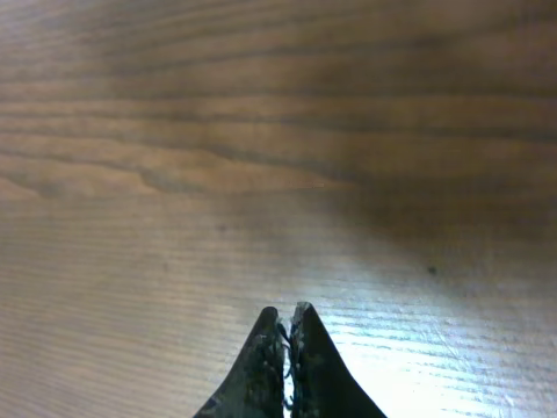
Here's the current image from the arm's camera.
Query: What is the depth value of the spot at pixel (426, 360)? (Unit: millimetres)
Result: Maybe 138 millimetres.
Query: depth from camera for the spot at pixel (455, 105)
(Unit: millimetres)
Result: 135 millimetres from the camera.
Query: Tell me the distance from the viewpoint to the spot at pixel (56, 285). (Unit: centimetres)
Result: It's about 21.7 centimetres away.
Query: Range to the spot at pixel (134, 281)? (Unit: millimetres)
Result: 193 millimetres or so.
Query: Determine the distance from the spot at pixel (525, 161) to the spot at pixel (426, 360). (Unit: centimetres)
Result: That's roughly 7.8 centimetres.
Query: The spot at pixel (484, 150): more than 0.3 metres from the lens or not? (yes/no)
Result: no
